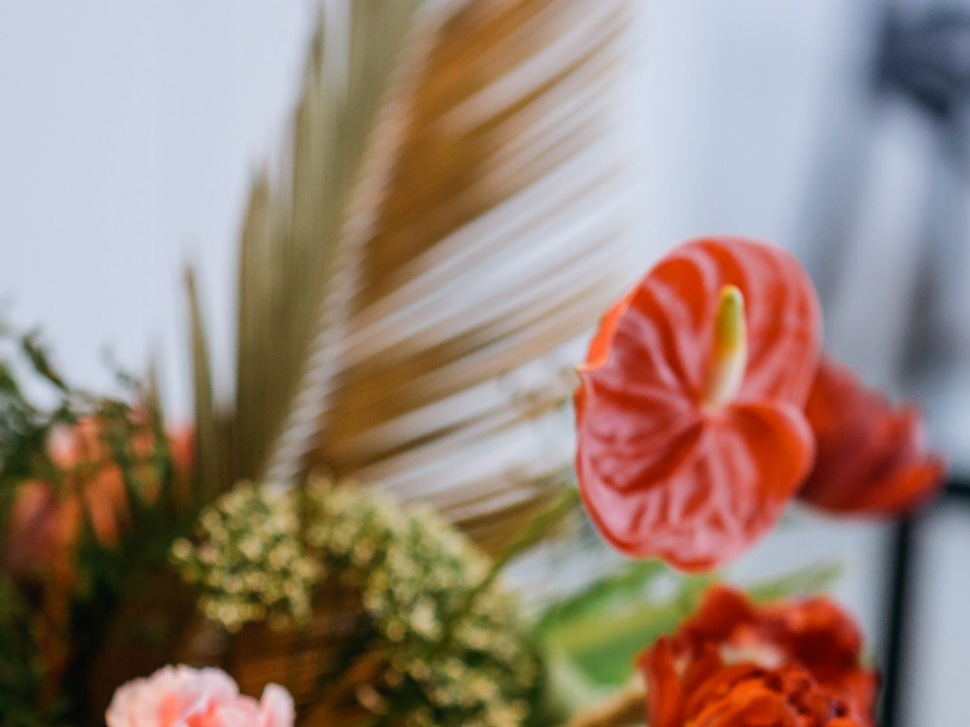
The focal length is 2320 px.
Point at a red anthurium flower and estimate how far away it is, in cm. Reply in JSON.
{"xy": [698, 402], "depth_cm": 56.3}
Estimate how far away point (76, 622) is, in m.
0.729
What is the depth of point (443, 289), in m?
0.834
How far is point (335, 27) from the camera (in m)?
0.832
